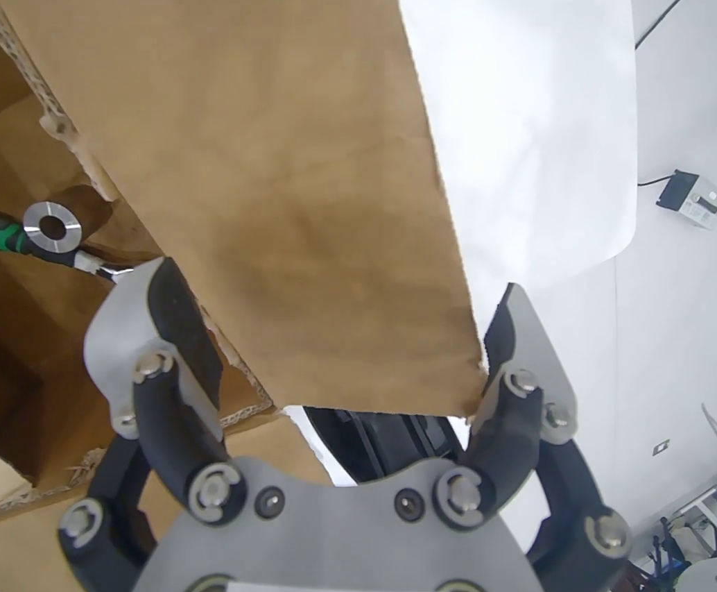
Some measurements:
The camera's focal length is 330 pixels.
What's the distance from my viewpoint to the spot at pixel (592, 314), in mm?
1367 mm.
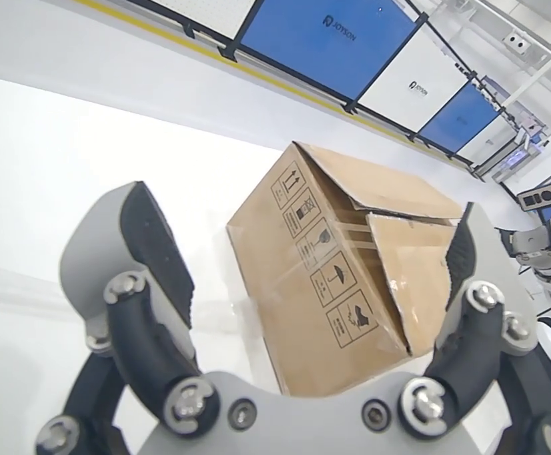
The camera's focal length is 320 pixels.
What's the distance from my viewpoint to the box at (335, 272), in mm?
293 mm.
